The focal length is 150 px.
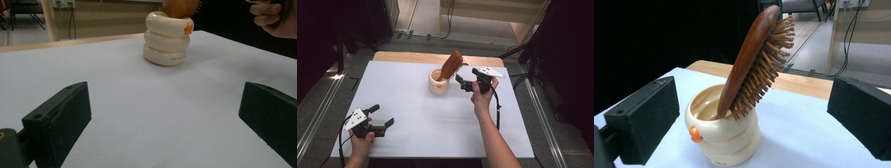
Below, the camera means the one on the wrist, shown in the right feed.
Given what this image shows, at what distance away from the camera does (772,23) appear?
0.118 meters

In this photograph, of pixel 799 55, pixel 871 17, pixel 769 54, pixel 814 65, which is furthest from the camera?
pixel 799 55

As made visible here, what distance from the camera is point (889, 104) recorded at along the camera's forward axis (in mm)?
61

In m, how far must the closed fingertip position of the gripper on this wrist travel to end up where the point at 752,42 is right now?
0.038

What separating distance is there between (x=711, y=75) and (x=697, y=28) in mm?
1008

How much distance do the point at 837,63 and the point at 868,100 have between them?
71.10 inches

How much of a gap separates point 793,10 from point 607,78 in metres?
3.107

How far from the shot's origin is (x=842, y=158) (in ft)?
0.708

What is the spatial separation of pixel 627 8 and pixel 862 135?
1.259 m

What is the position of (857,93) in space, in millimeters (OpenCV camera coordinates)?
(56, 5, 74)

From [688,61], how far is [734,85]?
1.326 meters

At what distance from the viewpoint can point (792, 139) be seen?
254mm

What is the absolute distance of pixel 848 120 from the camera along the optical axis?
80 millimetres

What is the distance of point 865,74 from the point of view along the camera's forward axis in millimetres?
1366

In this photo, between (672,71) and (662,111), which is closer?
(662,111)

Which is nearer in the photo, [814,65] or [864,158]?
[864,158]

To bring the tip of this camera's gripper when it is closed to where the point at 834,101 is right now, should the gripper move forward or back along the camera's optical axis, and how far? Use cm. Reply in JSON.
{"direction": "back", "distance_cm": 2.4}

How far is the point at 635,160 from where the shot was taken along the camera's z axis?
2.47 inches

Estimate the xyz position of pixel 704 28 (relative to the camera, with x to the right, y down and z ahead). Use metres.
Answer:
(-0.334, -0.482, 1.335)

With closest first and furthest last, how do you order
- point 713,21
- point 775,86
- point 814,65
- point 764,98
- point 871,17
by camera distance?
point 764,98 → point 775,86 → point 871,17 → point 713,21 → point 814,65

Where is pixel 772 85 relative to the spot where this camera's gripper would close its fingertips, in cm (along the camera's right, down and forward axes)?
(7.2, -0.1, 30.1)

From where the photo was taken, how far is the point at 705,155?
238mm

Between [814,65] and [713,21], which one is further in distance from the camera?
[814,65]

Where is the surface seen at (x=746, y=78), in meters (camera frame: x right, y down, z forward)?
(0.004, -0.005, 0.144)

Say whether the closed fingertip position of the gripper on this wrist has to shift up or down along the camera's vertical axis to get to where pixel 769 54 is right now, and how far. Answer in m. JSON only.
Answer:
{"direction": "up", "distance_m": 0.032}

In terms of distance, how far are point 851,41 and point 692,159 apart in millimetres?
1444

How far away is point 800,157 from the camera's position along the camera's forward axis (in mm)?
229
